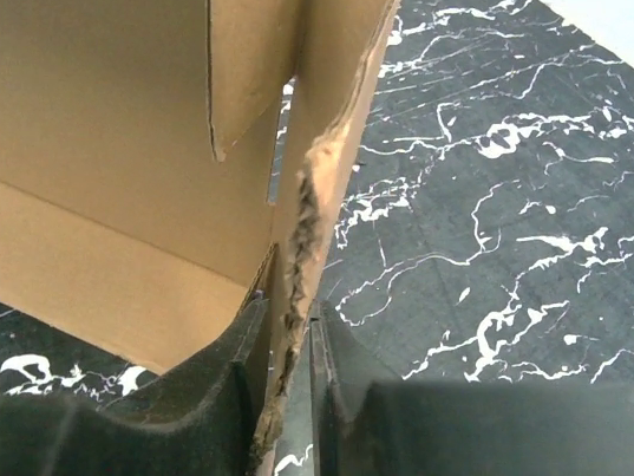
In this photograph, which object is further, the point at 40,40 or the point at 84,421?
the point at 40,40

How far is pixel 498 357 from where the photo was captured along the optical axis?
25.8 centimetres

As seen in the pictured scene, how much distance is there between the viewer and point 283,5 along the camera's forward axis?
0.382ft

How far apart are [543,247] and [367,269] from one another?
11.1 cm

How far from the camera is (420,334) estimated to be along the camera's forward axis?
0.260 meters

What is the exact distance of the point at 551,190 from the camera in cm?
33.4

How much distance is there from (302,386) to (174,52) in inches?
6.04

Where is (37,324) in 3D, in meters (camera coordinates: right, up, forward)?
(-0.130, -0.040, 0.235)

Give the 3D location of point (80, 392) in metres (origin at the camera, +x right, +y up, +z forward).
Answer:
(-0.103, -0.067, 0.220)

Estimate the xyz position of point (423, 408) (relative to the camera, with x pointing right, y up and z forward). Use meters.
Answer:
(0.007, -0.011, 0.034)

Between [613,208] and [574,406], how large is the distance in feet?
1.145

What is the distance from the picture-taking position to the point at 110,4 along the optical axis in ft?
0.478

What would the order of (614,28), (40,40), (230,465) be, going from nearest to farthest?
(230,465) < (40,40) < (614,28)

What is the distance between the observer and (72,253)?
25.5cm

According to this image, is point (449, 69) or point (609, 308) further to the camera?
point (449, 69)

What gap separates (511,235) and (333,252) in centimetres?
11.1

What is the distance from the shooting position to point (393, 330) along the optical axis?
259mm

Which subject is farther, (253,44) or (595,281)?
(595,281)

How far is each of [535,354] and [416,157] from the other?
0.142m

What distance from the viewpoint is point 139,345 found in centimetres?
23.5

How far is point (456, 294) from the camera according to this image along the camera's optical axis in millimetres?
277

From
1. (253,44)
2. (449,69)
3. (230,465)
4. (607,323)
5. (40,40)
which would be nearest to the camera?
(230,465)

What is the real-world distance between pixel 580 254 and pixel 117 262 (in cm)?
26.2
